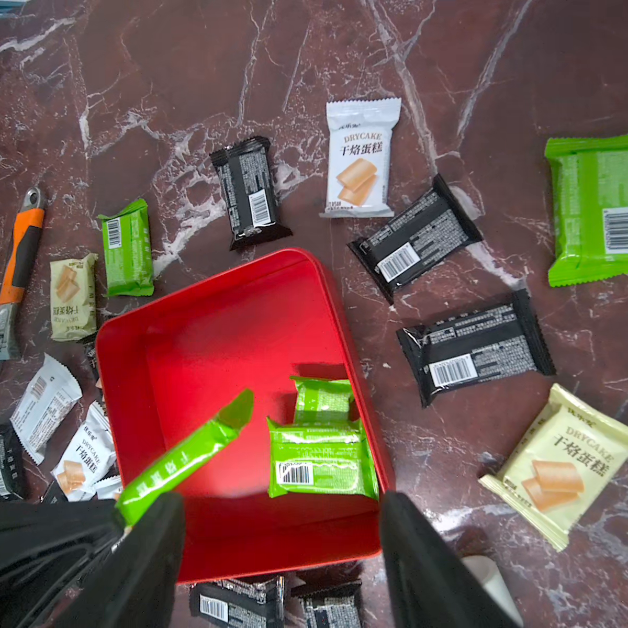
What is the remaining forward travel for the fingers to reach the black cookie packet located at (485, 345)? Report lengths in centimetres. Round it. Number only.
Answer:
14
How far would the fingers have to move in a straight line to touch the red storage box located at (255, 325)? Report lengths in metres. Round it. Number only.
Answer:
0.20
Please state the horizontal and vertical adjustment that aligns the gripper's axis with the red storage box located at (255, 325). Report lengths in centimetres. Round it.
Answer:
left by 2; down by 6
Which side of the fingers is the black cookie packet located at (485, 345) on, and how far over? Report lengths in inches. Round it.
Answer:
right by 5
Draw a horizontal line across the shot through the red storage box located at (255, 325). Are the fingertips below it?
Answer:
yes
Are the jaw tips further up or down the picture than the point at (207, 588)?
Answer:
up
